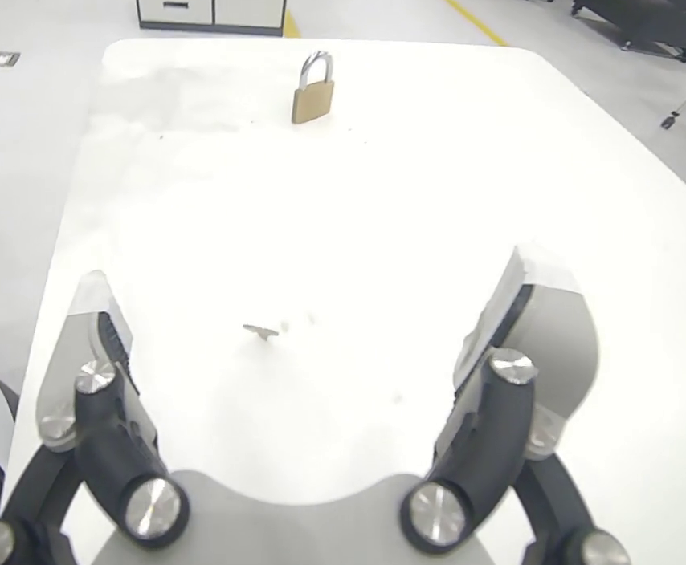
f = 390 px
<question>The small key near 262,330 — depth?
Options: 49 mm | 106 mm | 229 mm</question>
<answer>229 mm</answer>
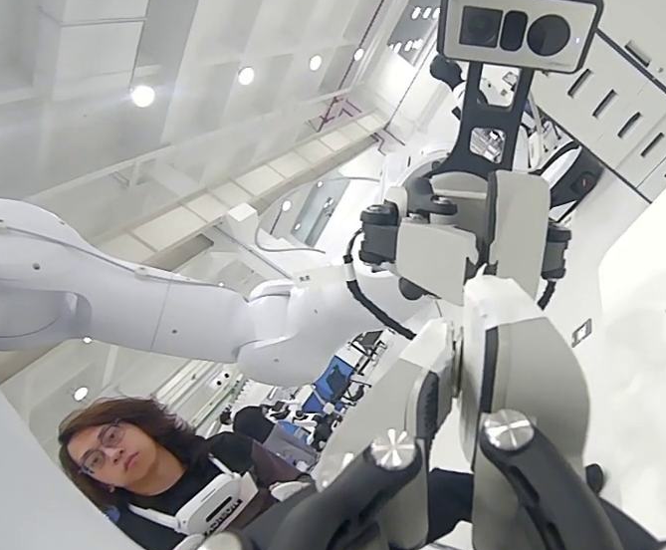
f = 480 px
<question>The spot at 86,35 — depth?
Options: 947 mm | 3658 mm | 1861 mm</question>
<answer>3658 mm</answer>
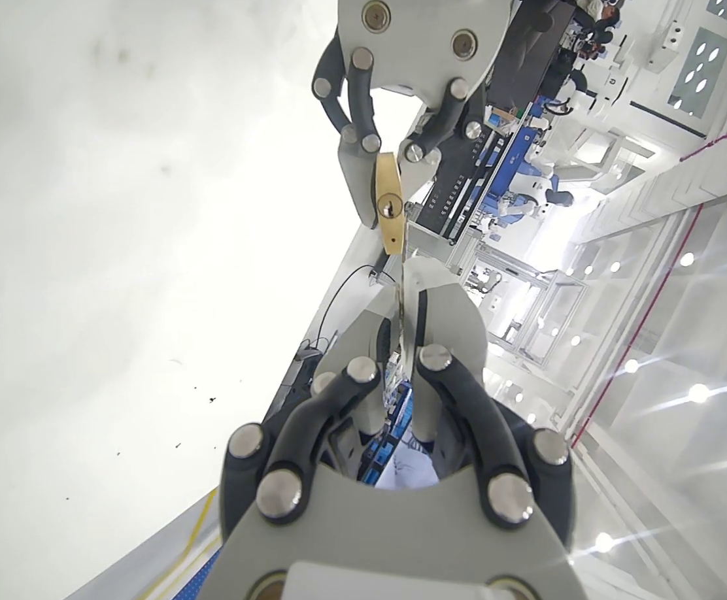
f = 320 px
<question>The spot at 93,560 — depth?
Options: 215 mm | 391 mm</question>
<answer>391 mm</answer>
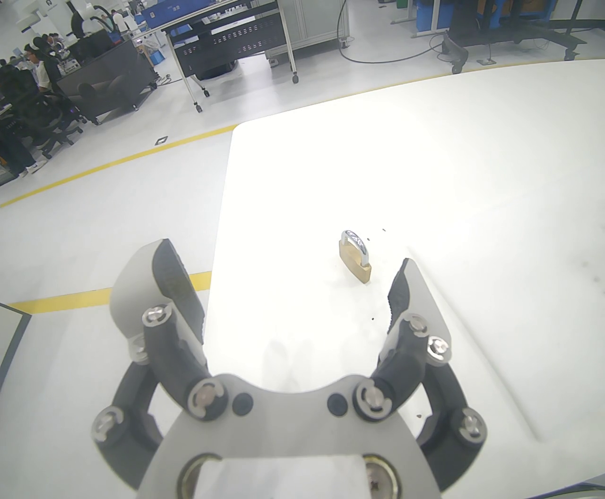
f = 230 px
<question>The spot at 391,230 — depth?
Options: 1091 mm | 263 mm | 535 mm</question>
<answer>263 mm</answer>
